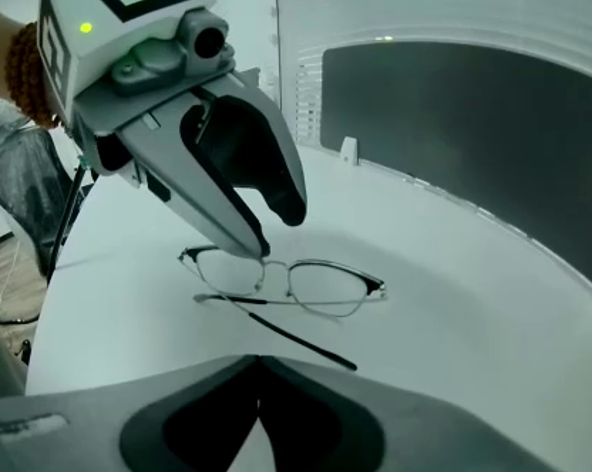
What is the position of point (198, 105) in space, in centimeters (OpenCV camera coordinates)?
(-5.2, -7.5, 10.3)

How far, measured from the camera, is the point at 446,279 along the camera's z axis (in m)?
0.199

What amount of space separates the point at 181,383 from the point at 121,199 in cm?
41.7

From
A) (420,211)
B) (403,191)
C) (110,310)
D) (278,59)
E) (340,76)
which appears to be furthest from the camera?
(278,59)

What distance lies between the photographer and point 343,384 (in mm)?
71

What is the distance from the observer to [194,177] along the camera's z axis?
9.7cm

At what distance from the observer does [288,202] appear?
0.151m

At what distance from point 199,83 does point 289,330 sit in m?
0.174

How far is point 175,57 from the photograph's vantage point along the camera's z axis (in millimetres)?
80

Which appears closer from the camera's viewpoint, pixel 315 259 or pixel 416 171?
pixel 315 259

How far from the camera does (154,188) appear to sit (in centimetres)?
9.7

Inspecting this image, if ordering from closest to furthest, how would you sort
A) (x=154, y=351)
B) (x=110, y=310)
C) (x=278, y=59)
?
(x=154, y=351) < (x=110, y=310) < (x=278, y=59)

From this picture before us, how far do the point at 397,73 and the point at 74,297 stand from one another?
0.575m

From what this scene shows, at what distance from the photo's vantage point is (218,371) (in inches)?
3.25

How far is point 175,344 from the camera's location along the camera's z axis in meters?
0.131

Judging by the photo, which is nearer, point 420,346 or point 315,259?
point 420,346

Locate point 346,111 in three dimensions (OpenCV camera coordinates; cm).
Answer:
(11.9, -27.7, 44.9)

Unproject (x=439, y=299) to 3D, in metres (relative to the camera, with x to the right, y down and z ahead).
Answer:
(0.132, 0.056, 0.178)

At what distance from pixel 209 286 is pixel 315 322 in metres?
0.098

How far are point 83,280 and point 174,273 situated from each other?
4.68 inches

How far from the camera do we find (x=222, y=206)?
0.106 meters

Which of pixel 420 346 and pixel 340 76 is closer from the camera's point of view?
pixel 420 346

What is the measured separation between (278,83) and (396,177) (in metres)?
0.478
